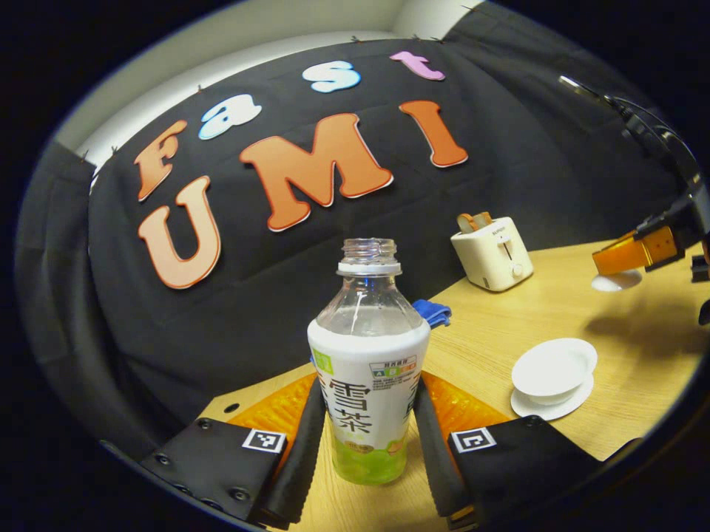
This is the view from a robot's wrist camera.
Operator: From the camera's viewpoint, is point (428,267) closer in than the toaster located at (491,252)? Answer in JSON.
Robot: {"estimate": false}
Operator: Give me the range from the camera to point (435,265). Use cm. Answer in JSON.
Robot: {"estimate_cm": 64.5}
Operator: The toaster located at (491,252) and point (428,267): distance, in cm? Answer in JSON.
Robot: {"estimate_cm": 20.8}
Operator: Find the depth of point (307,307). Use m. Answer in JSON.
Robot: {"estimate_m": 0.604}
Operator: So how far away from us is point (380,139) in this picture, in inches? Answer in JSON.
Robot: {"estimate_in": 24.6}
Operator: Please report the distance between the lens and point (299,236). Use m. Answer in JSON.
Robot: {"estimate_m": 0.603}
